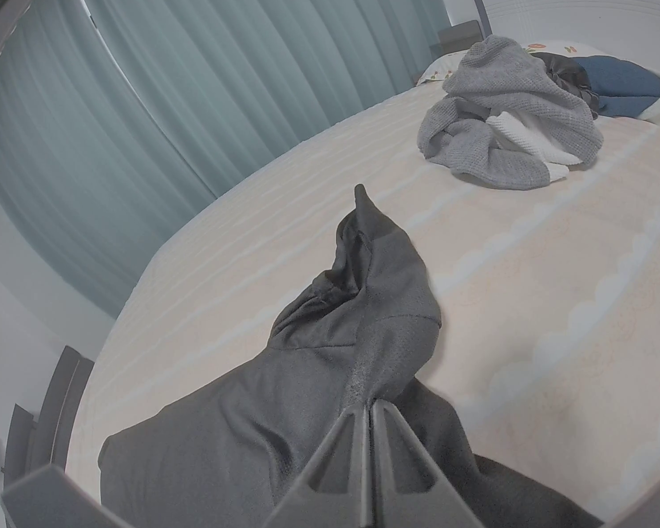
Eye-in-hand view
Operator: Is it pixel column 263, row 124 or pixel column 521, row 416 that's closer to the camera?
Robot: pixel column 521, row 416
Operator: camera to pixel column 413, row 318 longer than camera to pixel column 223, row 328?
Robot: no
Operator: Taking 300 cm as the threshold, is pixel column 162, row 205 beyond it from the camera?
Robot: no
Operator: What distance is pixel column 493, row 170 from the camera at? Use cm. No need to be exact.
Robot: 18 cm
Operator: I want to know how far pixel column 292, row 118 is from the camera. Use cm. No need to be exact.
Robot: 115 cm
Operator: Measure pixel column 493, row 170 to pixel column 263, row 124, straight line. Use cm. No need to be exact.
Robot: 129 cm
